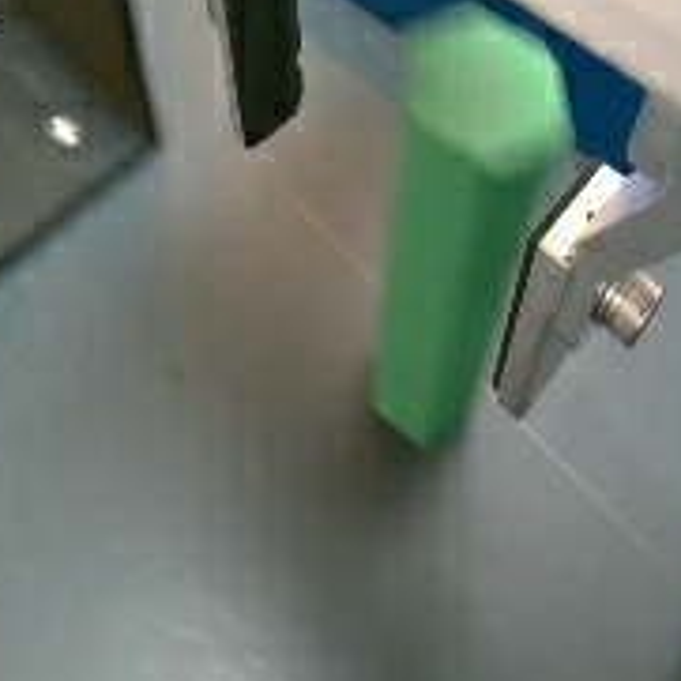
**What depth does the camera see point (679, 449) at?**
Roughly 21.0 centimeters.

**How far does the camera sit from point (299, 600)?**
Roughly 18.4 centimeters.

**Distance of point (99, 671) from the lens?**
Roughly 17.4 centimeters.

**Tell which is farther away: point (58, 539) or point (47, 24).**
Point (47, 24).

